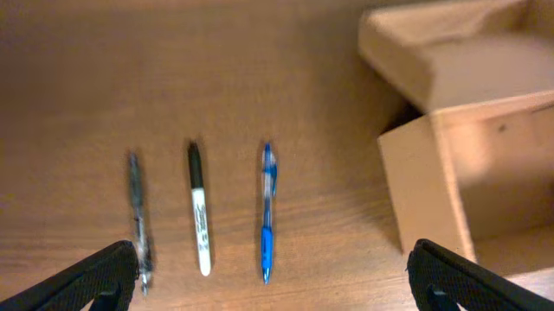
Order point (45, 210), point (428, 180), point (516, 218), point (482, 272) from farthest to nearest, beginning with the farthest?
1. point (516, 218)
2. point (45, 210)
3. point (428, 180)
4. point (482, 272)

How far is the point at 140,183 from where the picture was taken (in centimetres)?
29.4

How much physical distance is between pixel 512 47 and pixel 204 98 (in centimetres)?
33.1

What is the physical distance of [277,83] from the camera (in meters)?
0.32

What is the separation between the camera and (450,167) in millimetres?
213

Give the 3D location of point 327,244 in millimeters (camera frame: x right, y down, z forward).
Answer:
(53, 94, 297)

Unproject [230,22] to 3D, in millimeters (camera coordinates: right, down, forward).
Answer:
(-54, -155, 323)

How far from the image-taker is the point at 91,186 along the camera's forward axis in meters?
0.29

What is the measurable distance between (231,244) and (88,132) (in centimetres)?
19.4

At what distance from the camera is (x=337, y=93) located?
319mm

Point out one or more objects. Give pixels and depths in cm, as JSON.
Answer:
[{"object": "blue pen", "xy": [266, 212], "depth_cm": 29.3}, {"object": "grey pen", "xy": [137, 212], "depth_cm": 28.8}, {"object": "white marker", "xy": [198, 207], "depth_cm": 28.3}]

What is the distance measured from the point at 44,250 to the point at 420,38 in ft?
1.54

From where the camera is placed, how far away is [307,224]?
0.981 ft

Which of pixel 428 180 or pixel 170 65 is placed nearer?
pixel 428 180

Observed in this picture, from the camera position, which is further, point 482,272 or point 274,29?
point 274,29

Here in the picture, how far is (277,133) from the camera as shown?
30.9 cm

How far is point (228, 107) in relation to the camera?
0.31m

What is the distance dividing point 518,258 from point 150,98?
0.38 meters
